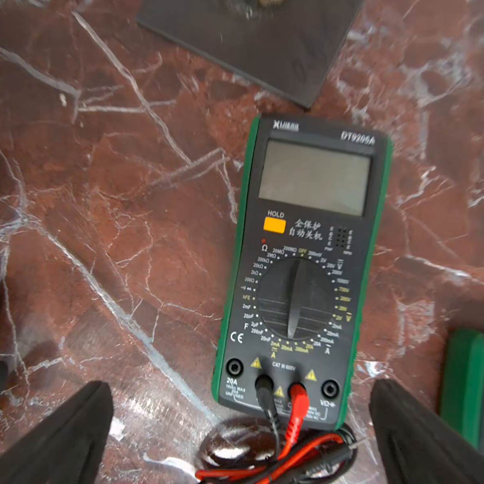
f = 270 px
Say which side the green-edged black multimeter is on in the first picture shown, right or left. right
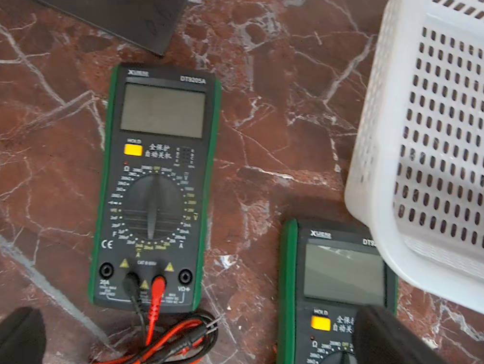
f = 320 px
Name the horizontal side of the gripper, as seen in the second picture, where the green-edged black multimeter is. left
